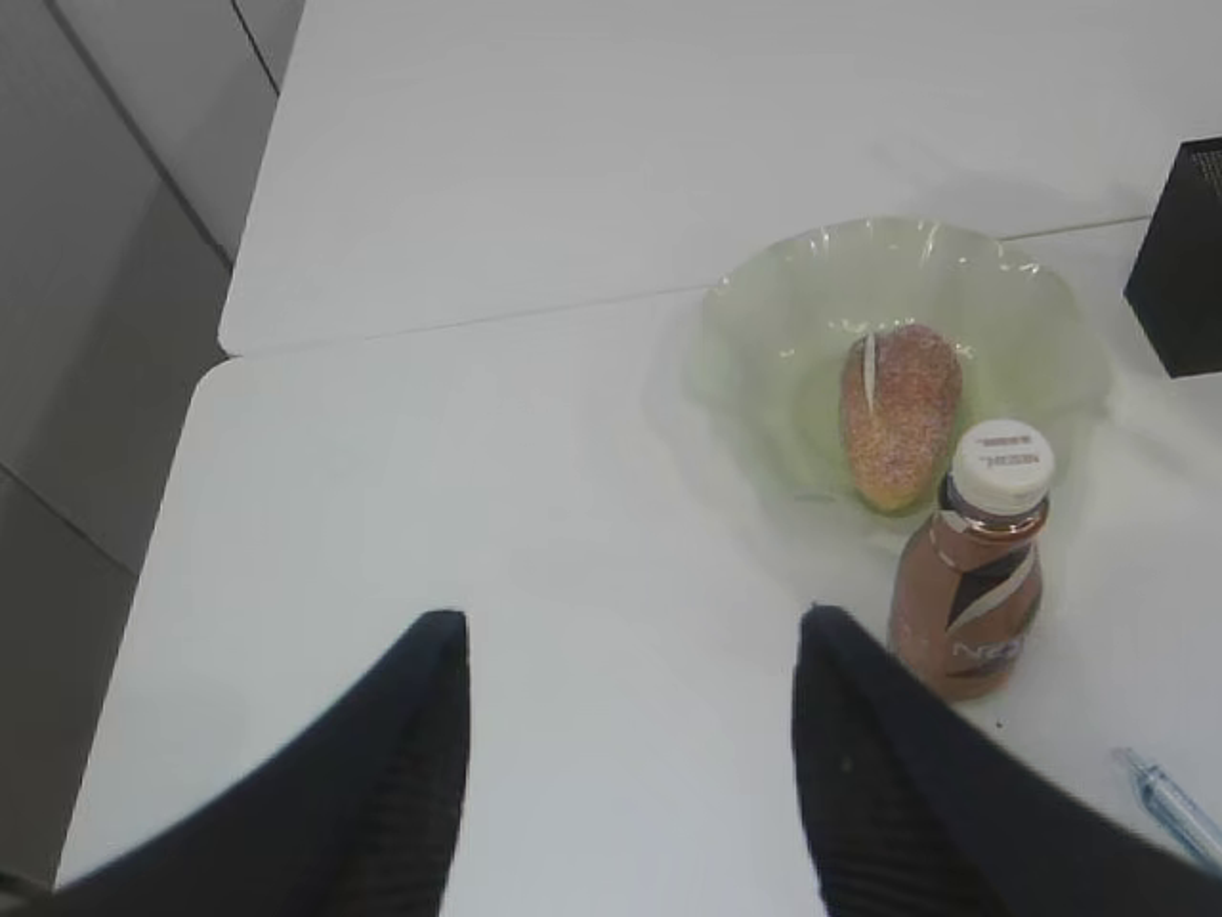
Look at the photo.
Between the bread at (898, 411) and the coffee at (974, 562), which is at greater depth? The bread
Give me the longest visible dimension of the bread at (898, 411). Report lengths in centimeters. 10.3 cm
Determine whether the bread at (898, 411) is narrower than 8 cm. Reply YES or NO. YES
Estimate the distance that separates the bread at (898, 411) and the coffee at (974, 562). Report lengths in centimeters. 13.4 cm
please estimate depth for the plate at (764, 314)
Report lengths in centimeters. 56.7 cm
